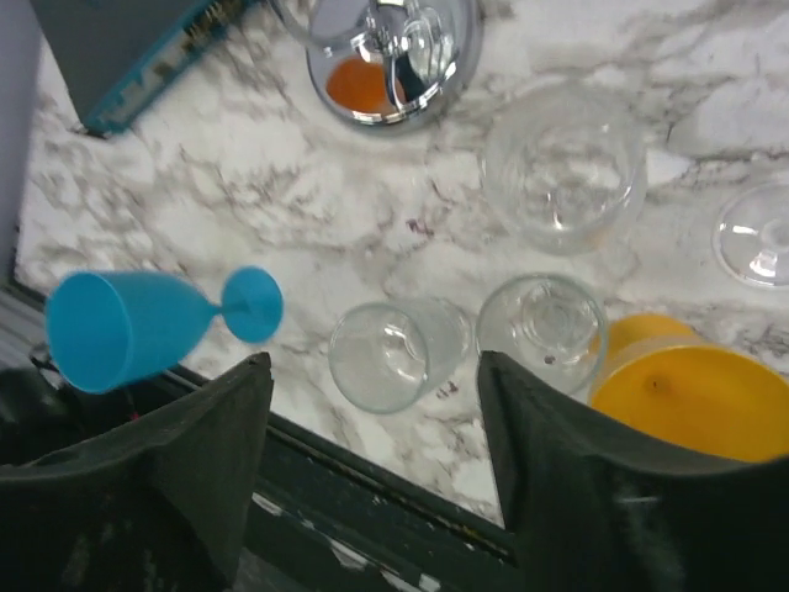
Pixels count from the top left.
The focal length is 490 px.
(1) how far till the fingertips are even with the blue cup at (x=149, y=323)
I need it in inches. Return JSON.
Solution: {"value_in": 4.4}
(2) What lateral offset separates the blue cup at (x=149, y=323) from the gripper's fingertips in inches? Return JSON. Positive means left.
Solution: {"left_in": 6.2}
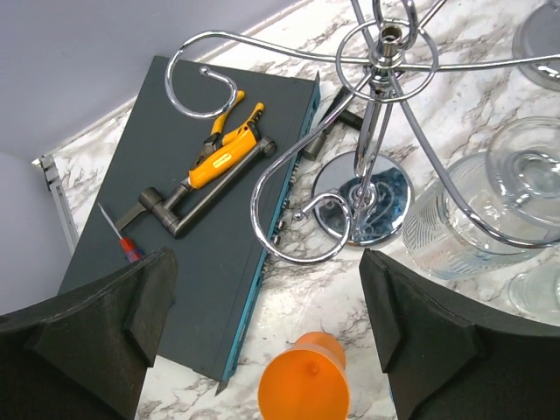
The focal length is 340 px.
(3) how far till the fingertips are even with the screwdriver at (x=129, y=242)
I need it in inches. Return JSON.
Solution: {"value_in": 8.0}
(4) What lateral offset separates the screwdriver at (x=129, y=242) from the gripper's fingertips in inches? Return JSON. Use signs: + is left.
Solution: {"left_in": 8.5}
